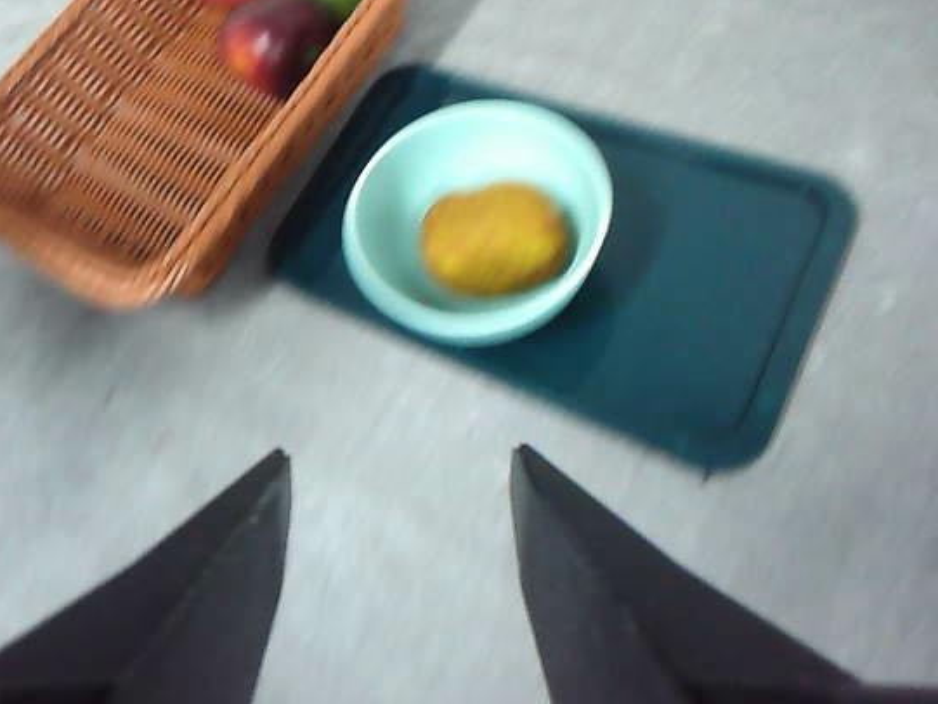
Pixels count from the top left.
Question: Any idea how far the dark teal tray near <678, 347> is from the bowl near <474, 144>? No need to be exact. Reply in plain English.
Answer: The real-world distance between the dark teal tray near <678, 347> and the bowl near <474, 144> is approximately 5 inches.

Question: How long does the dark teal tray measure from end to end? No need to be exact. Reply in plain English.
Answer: Lengthwise, the dark teal tray comes in at around 11 inches.

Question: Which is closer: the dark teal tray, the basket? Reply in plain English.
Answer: Of the two, the dark teal tray and the basket, the one nearest the camera is the dark teal tray.

